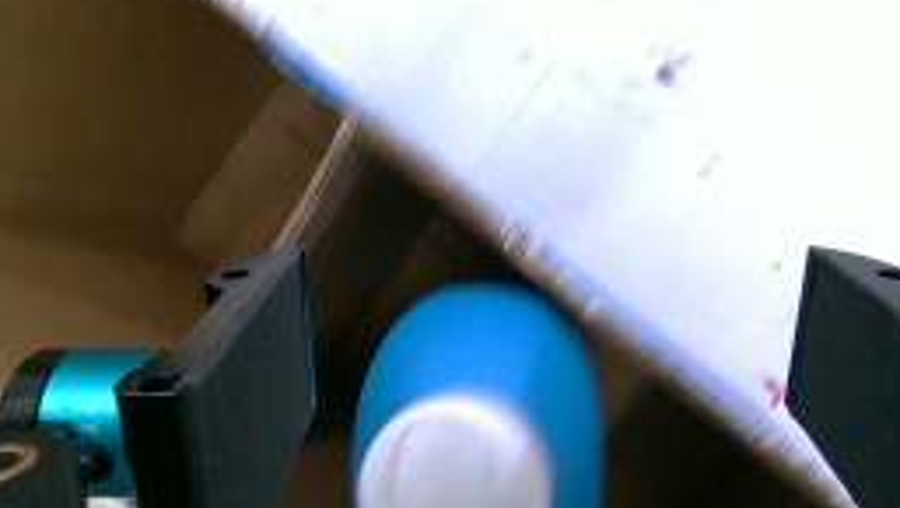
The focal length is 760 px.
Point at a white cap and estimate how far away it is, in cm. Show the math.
Pixel: (453, 474)
Opposite edges: (358, 492), (551, 492)
Apparent size = 551 - 358 = 193 px
Real size ~ 3.3 cm
Depth = focal length * real size / apparent size = 760 * 3.3 / 193 = 13.0 cm
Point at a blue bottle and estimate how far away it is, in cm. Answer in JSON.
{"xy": [478, 432], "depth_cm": 12.5}
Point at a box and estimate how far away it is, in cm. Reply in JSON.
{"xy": [96, 152], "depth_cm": 25.5}
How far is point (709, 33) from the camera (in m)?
0.306
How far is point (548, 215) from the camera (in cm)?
31.6
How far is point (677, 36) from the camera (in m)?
0.308
